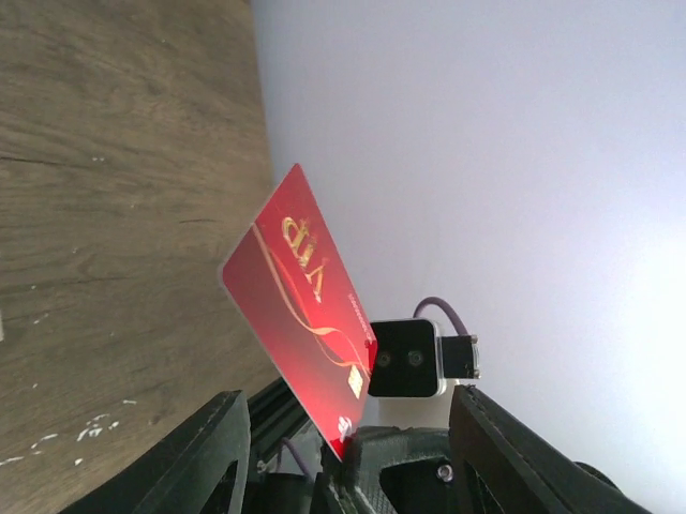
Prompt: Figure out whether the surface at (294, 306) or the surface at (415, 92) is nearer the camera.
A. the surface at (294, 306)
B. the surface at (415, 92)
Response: A. the surface at (294, 306)

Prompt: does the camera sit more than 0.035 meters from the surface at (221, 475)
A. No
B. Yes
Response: B. Yes

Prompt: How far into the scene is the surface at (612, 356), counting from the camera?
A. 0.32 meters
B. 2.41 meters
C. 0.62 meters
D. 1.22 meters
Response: C. 0.62 meters

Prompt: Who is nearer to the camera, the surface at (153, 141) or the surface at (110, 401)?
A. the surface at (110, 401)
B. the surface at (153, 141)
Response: A. the surface at (110, 401)

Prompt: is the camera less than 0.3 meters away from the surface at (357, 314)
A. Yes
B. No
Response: A. Yes

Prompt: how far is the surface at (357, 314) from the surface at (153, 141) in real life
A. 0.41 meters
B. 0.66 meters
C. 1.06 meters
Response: A. 0.41 meters

